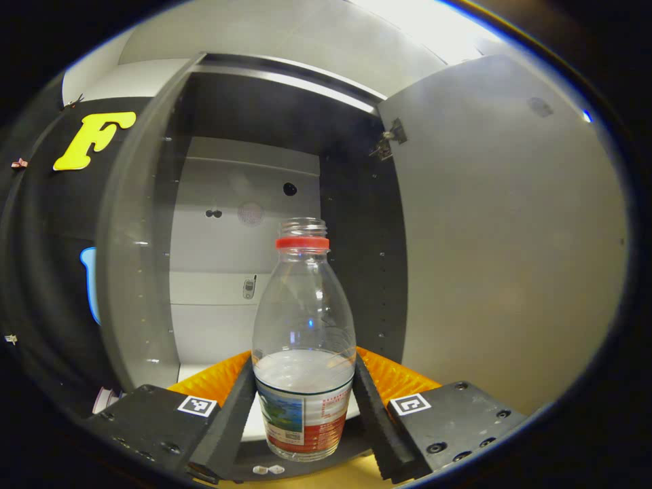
1. Which sits further from the lens, the bottle at <303, 339> or point <236, 252>?
point <236, 252>
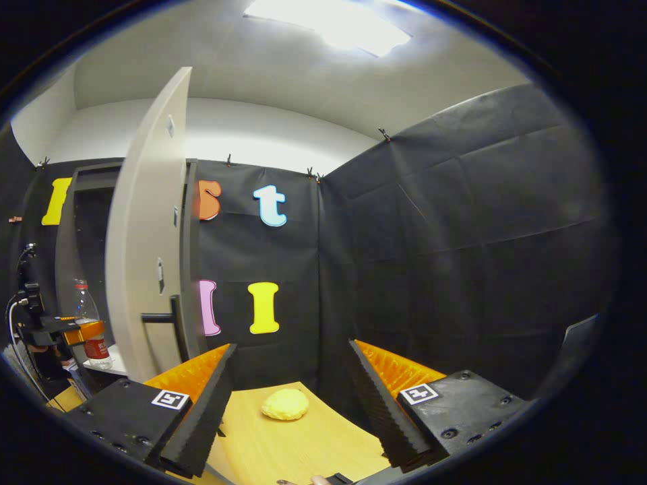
2. Which sits further from the lens, the coaster at <286, 405> or point <281, 201>?
point <281, 201>
